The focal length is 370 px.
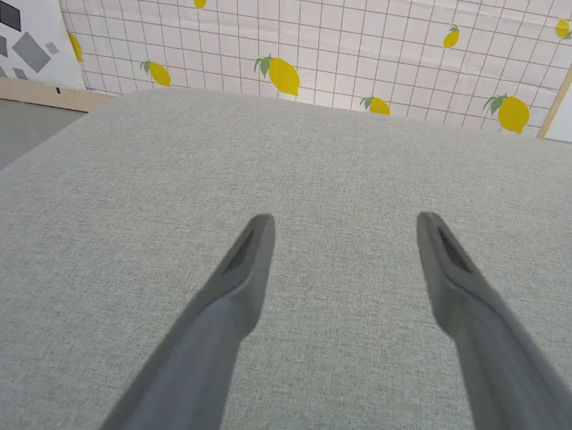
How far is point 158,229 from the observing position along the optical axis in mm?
254

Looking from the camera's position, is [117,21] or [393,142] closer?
[393,142]

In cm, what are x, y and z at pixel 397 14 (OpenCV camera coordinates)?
(24.7, -44.6, 76.0)

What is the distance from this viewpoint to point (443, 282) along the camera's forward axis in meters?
0.078

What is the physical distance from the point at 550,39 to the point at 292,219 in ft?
2.747

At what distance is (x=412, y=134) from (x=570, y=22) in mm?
658

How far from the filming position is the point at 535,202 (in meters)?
0.276

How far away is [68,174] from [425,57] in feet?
2.561

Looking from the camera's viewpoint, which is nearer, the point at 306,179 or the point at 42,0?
the point at 306,179

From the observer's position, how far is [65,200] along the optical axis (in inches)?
11.20

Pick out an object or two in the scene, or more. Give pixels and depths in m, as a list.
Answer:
- lemon-print grid panel [317,19]: 0.809 m

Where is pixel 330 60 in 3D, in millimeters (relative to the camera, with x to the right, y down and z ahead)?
(110, -377, 862)

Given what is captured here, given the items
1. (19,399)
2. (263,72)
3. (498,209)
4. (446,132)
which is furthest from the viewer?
(263,72)

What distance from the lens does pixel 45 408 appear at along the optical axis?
6.85 inches

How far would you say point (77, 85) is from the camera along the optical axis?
3.494 ft

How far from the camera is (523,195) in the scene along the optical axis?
285mm

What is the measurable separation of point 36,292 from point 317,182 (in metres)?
0.193

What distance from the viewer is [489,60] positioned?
772mm
